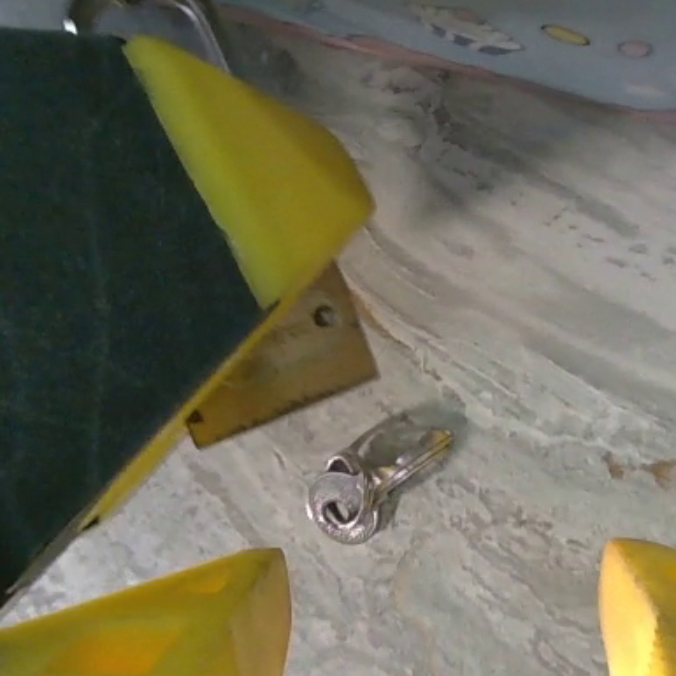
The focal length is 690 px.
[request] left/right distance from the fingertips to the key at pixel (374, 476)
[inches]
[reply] left by 0.5 inches
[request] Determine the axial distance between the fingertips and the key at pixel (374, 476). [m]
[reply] 0.040 meters
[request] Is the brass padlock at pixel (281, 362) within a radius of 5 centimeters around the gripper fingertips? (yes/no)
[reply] yes
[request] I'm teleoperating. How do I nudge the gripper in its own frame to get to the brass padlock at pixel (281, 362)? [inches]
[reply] left by 0.9 inches, up by 0.9 inches, forward by 0.7 inches
